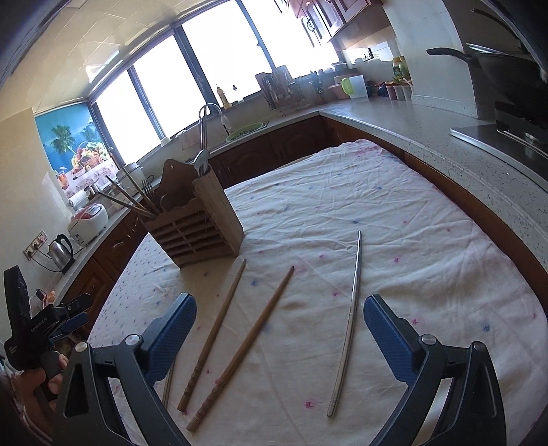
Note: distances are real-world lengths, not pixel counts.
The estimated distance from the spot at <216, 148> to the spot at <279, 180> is 40.1in.
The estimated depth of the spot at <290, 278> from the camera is 10.2in.
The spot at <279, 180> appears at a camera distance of 20.5in.
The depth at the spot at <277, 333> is 8.0in.
